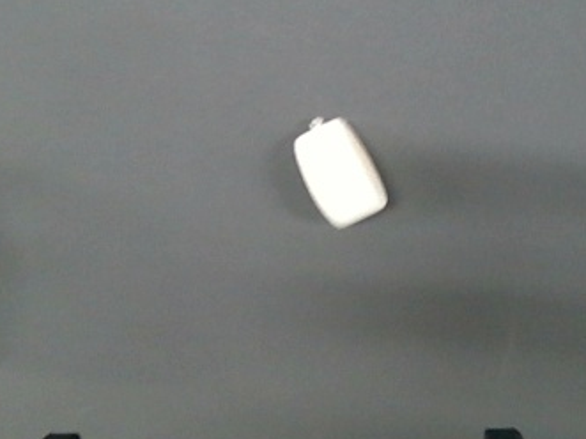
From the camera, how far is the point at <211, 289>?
18.6 inches
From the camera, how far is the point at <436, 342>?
18.3 inches
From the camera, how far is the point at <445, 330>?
18.2 inches
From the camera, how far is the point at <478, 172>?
16.7 inches
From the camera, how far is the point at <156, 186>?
17.8 inches
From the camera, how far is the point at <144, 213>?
18.1 inches
